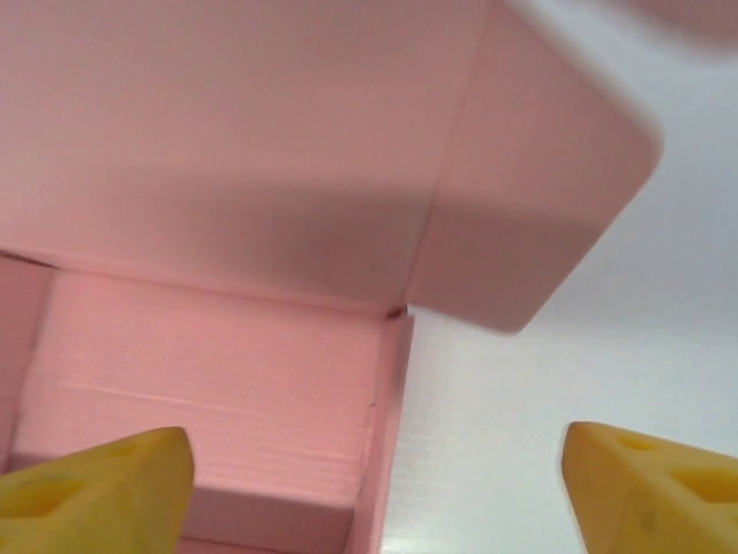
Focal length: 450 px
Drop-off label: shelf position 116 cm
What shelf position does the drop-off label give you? The label gives a shelf position of 116 cm.
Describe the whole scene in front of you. An open pink cardboard box sits on a pale, whitish surface, with its flaps spread out. The part of its inside that you can see looks empty. Your two yellow gripper fingers reach in from the lower left and lower right.
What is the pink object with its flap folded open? A cardboard box
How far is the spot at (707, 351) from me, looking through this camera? Around 0.19 meters.
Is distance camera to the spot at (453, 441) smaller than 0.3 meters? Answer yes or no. Yes.
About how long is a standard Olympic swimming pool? 50 metres
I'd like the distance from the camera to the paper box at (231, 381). It's roughly 0.18 meters from the lens.
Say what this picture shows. It shows a close view from your wrist of an open pink box on a pale surface, with your yellow gripper fingers at the edges.
